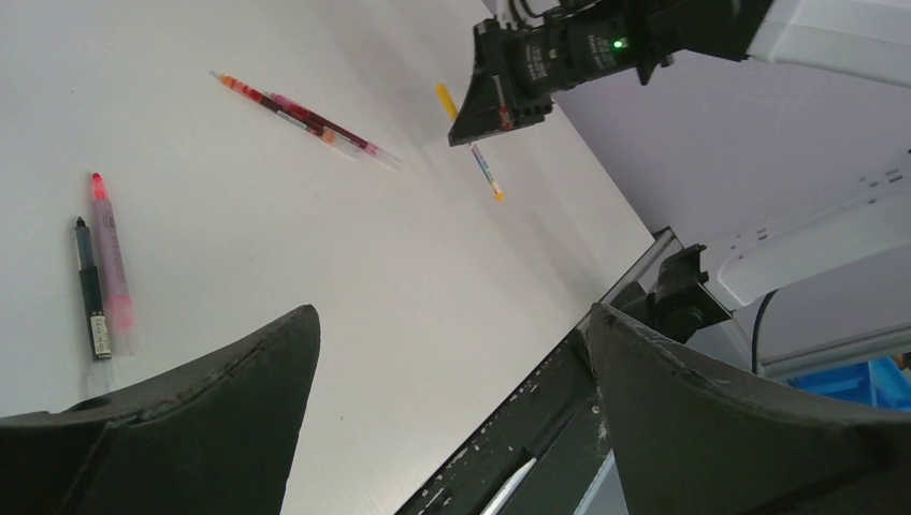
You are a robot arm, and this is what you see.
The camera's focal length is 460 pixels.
<question>Is the pink pen at x=118, y=300 closer to the image's right edge than to its left edge? Return JSON.</question>
<answer>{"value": "no"}</answer>
<question>Would an arrow drawn from the gripper pointing away from the pink pen at x=118, y=300 aim to the right or left? Return JSON.</question>
<answer>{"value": "right"}</answer>
